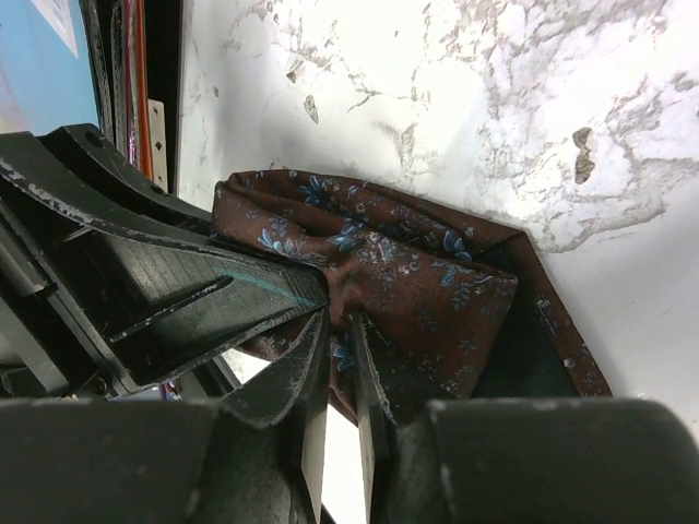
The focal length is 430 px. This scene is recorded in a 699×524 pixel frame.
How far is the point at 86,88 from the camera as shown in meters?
0.22

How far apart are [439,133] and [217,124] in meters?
0.14

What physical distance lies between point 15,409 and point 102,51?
0.742 ft

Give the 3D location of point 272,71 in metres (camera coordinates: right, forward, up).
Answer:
(-0.031, 0.177, 0.080)

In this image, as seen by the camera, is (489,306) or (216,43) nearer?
(489,306)

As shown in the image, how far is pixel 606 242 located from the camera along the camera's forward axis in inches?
4.13

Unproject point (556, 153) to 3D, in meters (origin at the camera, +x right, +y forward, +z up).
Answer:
(0.053, 0.107, 0.028)

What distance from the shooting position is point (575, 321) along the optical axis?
0.383 feet

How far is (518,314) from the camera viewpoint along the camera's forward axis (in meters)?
0.12

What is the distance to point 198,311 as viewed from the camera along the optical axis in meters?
0.16

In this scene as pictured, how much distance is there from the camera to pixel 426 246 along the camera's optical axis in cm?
13.8

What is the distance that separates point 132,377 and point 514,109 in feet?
0.51

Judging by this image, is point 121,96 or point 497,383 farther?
point 121,96

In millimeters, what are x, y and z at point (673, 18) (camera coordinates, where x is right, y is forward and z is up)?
(65, 84, 49)

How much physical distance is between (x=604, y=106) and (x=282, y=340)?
5.03 inches

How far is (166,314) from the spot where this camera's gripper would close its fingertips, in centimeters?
6.8

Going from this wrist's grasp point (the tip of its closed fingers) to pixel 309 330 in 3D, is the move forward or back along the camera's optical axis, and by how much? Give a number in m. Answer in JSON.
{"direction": "back", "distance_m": 0.022}

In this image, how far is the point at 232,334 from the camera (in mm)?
164

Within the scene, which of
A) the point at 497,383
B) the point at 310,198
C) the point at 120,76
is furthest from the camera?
the point at 120,76

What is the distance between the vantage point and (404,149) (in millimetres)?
140

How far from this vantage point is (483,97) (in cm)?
11.6

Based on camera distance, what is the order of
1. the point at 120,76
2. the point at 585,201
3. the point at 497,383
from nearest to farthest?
1. the point at 585,201
2. the point at 497,383
3. the point at 120,76

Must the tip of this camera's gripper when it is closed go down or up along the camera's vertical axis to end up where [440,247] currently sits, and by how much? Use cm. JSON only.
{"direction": "up", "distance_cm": 2.6}

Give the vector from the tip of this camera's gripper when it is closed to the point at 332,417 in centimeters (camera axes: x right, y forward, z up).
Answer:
(-0.6, 8.0, -6.2)

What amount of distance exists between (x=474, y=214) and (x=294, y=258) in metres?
0.06

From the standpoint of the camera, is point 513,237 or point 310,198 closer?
point 513,237

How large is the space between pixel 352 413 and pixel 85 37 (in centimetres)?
20.6
